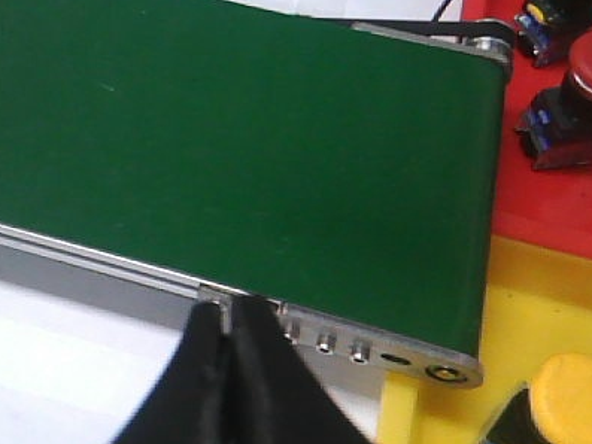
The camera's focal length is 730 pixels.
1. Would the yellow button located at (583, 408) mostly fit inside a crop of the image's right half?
Yes
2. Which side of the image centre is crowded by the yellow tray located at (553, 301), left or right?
Right
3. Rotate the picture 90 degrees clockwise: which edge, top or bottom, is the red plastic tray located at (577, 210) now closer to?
Bottom
